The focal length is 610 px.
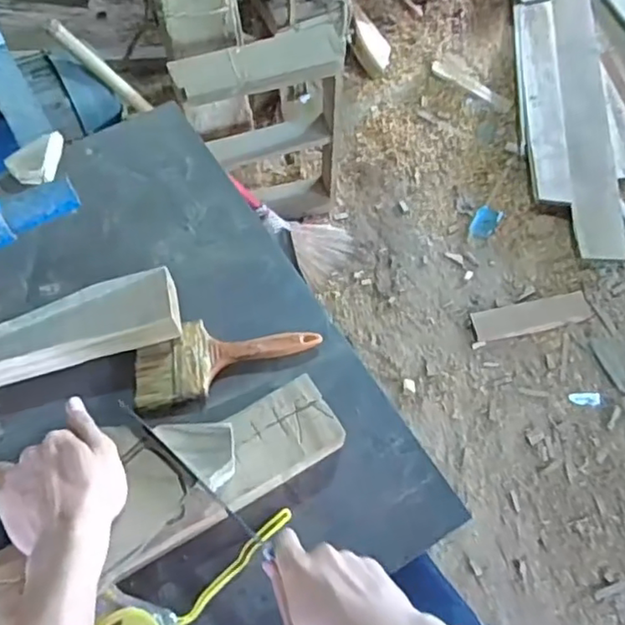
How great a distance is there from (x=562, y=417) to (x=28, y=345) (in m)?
1.196

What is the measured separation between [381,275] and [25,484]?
1232 millimetres

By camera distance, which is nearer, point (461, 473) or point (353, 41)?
point (461, 473)

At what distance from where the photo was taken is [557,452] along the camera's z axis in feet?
4.516

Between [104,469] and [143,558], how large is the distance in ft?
0.267

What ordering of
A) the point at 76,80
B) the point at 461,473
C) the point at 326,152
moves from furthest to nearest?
the point at 326,152
the point at 461,473
the point at 76,80

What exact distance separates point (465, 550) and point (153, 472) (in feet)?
3.026

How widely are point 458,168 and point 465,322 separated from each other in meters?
0.527

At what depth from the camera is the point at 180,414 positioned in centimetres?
61.6

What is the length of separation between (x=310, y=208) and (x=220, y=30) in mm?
544

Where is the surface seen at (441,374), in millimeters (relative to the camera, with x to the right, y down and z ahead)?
(306, 147, 1467)

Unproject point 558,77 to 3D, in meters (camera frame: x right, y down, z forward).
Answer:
(0.766, -0.733, 1.908)

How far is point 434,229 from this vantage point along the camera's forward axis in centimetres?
170.8

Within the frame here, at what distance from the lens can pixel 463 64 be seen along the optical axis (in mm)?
1976

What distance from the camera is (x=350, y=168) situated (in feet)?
5.831

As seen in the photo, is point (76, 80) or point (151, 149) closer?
point (151, 149)

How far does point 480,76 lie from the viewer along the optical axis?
1963 millimetres

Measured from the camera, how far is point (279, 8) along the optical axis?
1.460 metres

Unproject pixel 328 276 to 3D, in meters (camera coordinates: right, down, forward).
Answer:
(0.041, -0.093, 1.587)

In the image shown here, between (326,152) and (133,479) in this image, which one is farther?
(326,152)

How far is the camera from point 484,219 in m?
1.722

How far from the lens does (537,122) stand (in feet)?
6.007

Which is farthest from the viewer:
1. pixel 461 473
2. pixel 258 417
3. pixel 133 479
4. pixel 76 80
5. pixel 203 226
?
pixel 461 473
